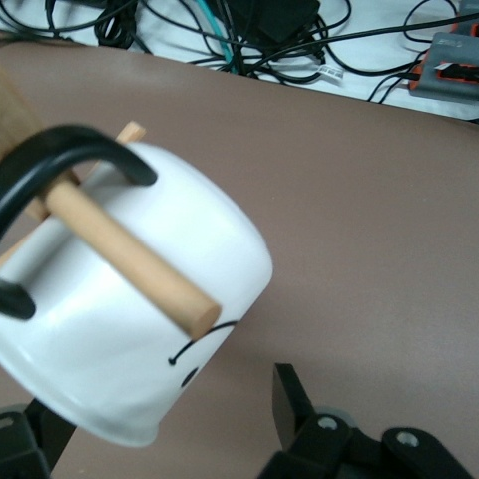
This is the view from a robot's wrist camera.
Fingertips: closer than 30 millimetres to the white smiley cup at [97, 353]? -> No.
